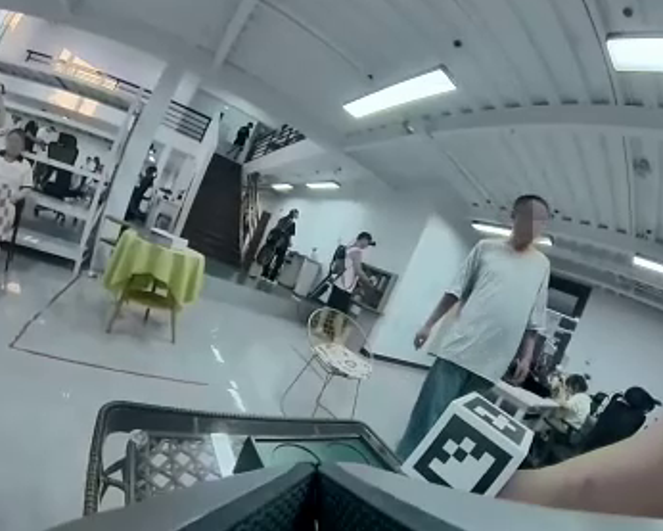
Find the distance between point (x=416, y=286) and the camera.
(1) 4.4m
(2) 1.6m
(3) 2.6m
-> 1
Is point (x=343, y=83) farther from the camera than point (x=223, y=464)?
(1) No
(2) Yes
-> 2
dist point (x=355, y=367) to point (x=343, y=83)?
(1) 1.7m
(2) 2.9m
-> 2
